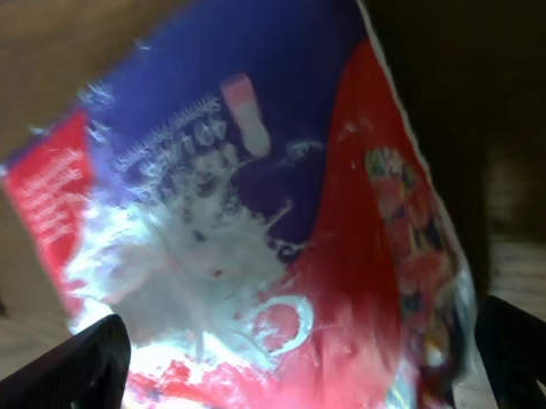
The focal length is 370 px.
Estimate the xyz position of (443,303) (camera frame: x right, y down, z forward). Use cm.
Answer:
(4.0, 2.3, 8.4)

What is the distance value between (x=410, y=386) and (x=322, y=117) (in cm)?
6.4

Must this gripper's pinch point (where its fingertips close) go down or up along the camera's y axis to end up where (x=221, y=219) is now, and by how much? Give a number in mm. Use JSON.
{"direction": "up", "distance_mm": 31}

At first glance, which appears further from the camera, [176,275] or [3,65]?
[3,65]

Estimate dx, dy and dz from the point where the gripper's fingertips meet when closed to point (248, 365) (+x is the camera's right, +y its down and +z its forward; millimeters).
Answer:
(-11, 8, 4)

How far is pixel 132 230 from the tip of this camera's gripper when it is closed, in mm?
51

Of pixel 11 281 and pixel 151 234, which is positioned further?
pixel 11 281

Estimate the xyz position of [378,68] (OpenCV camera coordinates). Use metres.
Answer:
(0.023, -0.030, 0.079)

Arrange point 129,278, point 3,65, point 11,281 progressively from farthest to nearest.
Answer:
point 11,281
point 3,65
point 129,278

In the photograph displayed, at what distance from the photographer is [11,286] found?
10.24 inches

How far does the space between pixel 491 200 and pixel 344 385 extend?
7.2cm

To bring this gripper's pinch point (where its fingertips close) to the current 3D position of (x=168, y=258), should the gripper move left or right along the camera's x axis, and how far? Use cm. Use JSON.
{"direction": "left", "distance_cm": 3.2}

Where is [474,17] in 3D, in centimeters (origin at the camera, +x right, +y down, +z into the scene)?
(5.7, -5.3, 10.0)

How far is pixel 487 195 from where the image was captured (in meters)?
0.111

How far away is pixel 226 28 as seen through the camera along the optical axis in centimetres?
8.2

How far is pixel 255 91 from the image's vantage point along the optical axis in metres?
0.082

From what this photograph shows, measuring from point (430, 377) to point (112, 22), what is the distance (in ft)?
0.570

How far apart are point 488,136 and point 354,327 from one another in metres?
0.070

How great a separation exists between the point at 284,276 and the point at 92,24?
14.6cm

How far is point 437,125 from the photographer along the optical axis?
0.112m

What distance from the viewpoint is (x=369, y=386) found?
0.085 metres

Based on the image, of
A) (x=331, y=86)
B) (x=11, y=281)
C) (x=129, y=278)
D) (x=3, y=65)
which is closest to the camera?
(x=331, y=86)

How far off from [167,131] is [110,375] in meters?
0.061

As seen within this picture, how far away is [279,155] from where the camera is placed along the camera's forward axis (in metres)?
0.083

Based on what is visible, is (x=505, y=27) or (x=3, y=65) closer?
(x=505, y=27)

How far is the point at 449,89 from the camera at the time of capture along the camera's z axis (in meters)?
0.108

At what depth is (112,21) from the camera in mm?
158
